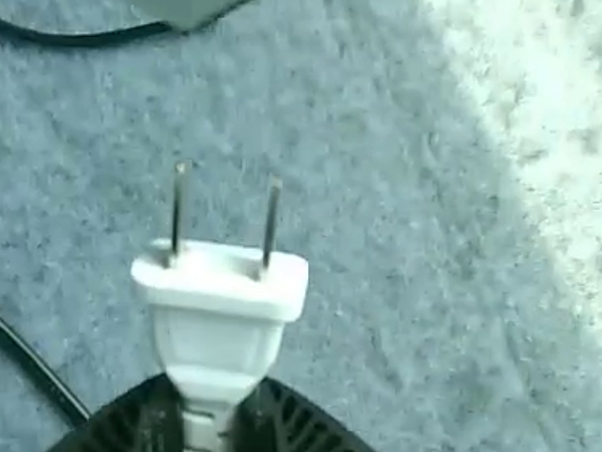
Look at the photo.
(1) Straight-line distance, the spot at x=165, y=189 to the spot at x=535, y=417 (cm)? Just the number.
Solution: 13.6
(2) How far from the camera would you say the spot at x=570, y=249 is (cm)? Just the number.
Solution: 23.6
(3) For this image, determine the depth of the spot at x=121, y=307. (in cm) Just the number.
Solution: 21.2
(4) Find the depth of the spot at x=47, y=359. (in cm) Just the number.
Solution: 20.7
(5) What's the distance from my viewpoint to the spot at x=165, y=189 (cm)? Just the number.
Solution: 21.4
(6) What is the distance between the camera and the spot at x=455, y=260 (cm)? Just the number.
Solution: 23.0
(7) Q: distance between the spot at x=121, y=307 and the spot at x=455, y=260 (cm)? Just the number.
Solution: 10.4
